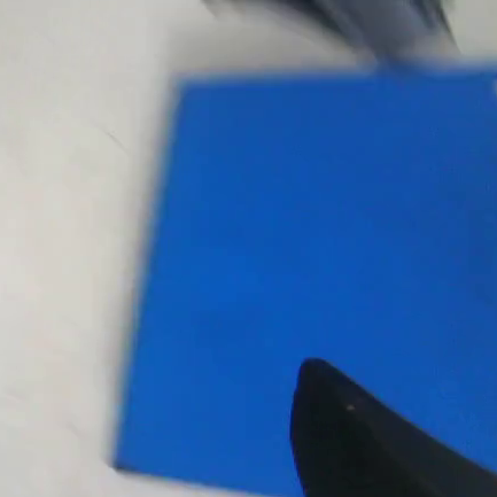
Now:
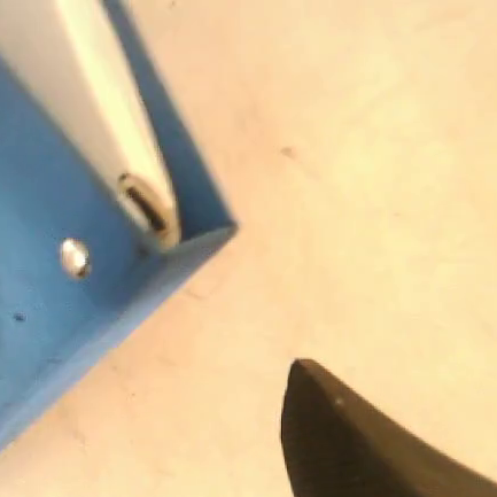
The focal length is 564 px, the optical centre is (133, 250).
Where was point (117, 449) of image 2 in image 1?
[93, 444]
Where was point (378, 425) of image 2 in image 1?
on the gripper
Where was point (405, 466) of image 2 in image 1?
on the gripper
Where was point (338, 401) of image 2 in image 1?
on the gripper
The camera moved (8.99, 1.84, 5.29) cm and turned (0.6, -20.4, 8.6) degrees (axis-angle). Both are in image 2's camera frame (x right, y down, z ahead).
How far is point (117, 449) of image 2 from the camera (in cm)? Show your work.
Match in image 1: (93, 444)
Lens distortion: small
Corrected for the turn = (93, 444) rotated by (-0.6, 20.4, -8.6) degrees = (330, 449)
Shift in x = 330 - 117 = 213 px
Pixels from centre = 330 - 133 = 197 px
Depth = (focal length × move right - pixels from centre × move ahead) / shift = (564 × 8.99 - 197 × 5.29) / 213 = (5070.36 - 1042.13) / 213 = 4028.23 / 213 = 18.9 cm
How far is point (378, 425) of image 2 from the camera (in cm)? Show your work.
Match in image 1: it moves with the camera, so can't triangulate
Depth ≈ 9.0 cm
